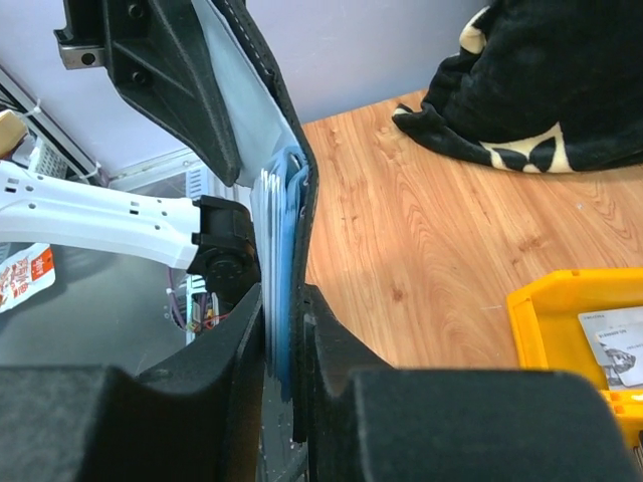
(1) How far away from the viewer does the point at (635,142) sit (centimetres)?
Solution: 49.9 cm
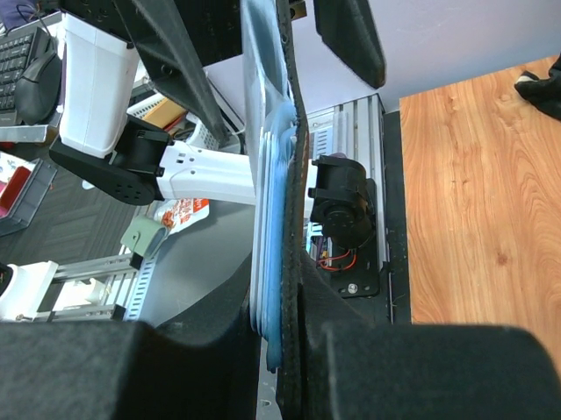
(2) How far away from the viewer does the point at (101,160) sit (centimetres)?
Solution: 43.3 cm
